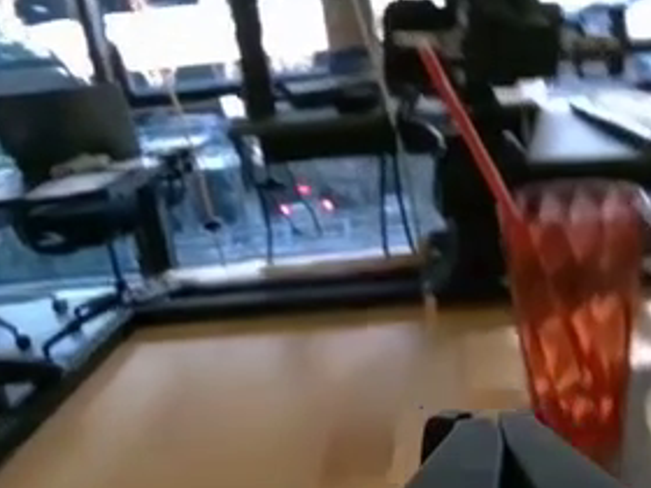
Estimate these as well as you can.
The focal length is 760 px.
what depth is the cup at
16.9 inches.
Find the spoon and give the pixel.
Not in the image.
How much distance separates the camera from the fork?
Can't see any fork.
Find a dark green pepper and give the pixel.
No dark green pepper visible.
